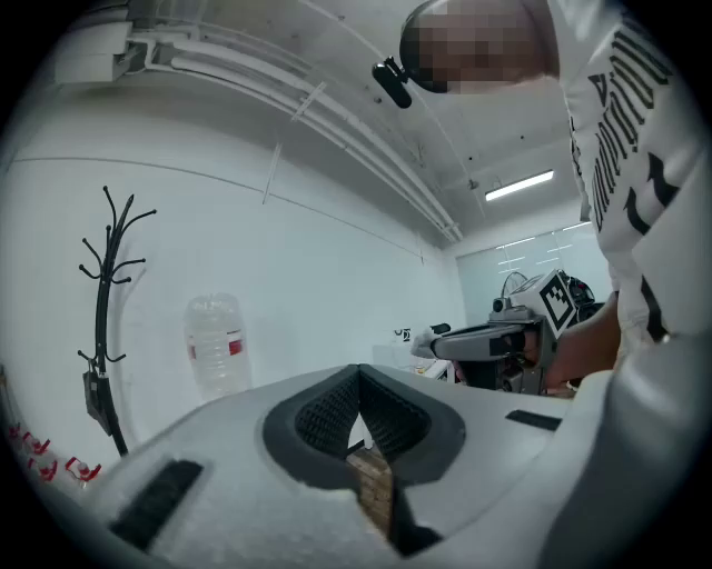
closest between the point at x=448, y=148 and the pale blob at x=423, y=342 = the pale blob at x=423, y=342
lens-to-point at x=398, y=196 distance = 2.43 metres
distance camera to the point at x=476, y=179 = 2.11 metres
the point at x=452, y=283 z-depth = 2.95 metres
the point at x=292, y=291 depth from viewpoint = 1.09 metres
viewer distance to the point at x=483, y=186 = 2.18 metres
